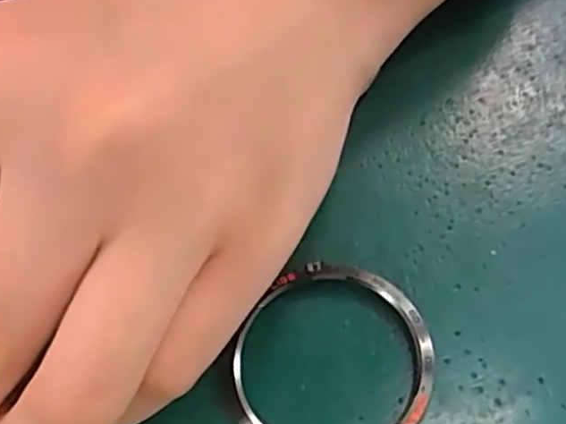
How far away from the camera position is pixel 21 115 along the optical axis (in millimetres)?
113

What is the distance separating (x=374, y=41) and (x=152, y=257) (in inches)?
3.02

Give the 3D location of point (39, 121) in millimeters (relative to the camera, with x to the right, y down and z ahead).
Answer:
(-38, -14, 113)

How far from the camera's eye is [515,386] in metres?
0.143

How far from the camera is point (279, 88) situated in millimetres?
138

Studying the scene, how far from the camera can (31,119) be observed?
0.113 m

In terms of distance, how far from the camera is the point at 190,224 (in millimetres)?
121

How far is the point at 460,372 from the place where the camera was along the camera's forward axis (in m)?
0.147

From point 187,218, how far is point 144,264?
1.1 cm

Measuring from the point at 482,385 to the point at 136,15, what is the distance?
0.103 m

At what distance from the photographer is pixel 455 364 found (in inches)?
5.84

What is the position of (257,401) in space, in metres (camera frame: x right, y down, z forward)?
(-0.005, 0.042, 0.146)

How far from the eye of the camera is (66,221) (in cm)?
11.5

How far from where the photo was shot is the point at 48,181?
0.114m

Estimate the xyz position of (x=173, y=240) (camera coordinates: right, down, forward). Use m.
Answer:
(-0.019, 0.005, 0.120)
